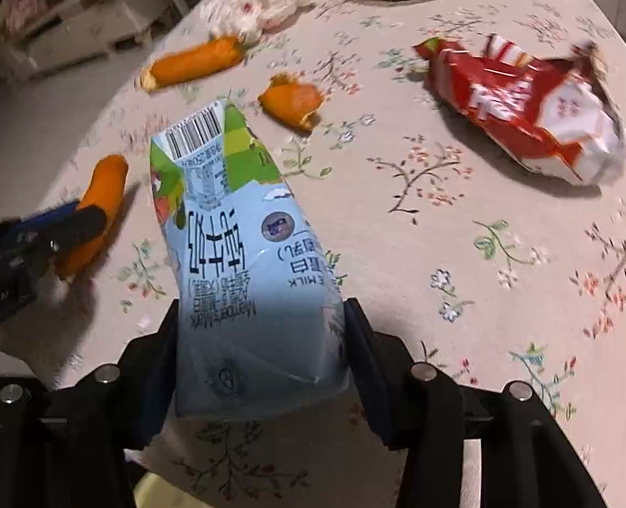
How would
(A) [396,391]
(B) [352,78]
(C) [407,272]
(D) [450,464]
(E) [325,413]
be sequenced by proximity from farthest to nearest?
(B) [352,78] > (C) [407,272] > (E) [325,413] > (A) [396,391] > (D) [450,464]

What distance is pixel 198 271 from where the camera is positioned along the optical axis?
0.11 meters

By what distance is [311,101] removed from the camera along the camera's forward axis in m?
0.19

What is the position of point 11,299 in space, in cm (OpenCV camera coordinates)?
(-11.1, 2.1, 9.0)

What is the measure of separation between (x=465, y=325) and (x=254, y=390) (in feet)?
0.29

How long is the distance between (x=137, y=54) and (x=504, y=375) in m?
1.74

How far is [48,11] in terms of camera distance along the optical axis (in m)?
1.08

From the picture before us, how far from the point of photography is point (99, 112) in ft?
3.57

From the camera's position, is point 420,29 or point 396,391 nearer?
point 396,391

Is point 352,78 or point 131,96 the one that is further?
point 131,96

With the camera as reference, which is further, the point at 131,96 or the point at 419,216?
the point at 131,96

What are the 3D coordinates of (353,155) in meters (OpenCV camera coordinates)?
(0.023, -0.053, 0.179)

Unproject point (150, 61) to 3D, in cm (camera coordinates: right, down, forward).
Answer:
(-16.3, -19.8, 28.1)

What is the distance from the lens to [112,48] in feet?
4.20

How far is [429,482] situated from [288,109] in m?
0.19

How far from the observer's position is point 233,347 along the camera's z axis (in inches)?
3.75

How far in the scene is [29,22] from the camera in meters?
1.14

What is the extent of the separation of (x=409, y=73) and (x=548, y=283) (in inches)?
6.26

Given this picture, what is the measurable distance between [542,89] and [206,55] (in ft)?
0.80

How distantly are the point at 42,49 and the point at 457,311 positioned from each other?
2447mm

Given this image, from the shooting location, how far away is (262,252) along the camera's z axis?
11.0 cm

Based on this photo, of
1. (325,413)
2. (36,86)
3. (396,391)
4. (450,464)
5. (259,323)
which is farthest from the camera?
(36,86)

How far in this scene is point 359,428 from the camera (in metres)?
0.12
